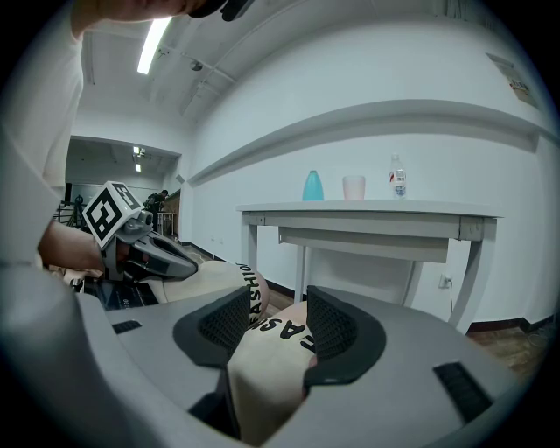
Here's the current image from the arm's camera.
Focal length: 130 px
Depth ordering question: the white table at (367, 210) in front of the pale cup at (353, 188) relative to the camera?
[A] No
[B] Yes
[B] Yes

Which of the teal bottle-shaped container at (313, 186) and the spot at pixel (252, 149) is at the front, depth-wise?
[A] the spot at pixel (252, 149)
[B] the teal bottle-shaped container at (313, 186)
[B] the teal bottle-shaped container at (313, 186)

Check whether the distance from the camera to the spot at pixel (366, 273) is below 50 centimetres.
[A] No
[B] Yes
[A] No

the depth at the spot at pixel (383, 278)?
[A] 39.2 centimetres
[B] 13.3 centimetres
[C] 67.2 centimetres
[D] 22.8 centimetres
[C] 67.2 centimetres

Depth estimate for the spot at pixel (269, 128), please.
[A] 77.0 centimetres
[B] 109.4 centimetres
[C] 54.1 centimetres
[B] 109.4 centimetres

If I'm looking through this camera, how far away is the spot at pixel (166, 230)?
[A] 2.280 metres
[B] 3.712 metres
[B] 3.712 metres

